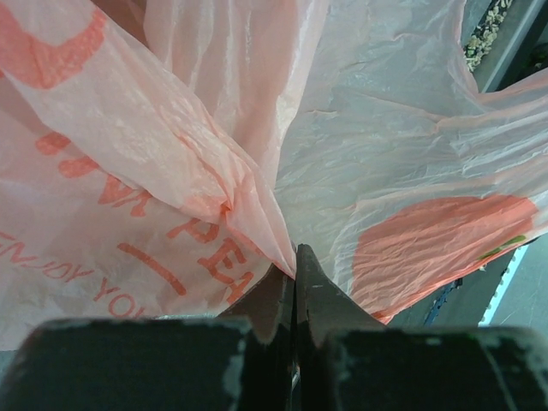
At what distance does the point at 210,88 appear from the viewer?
160mm

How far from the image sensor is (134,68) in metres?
0.15

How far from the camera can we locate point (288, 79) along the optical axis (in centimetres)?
15.6

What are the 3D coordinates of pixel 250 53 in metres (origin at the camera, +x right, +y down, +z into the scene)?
(-0.010, -0.065, 0.159)

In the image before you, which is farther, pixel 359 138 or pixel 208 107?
pixel 359 138

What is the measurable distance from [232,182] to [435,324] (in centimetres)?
18.5

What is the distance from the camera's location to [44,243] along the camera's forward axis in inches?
6.09

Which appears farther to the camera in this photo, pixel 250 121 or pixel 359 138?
pixel 359 138

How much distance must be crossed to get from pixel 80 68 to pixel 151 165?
0.04 meters

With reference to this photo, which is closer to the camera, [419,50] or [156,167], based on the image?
[156,167]

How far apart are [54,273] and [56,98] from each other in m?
0.07

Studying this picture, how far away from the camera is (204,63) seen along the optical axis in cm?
15.9

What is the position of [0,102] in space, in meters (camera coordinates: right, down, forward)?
(-0.099, -0.037, 0.141)

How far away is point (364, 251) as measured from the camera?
0.22 m

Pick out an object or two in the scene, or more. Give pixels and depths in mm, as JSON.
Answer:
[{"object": "plastic bag", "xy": [412, 145], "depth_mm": 218}]

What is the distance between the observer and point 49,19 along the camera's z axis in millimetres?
136

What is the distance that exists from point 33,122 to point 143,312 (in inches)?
3.52

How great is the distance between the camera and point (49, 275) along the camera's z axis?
0.514ft
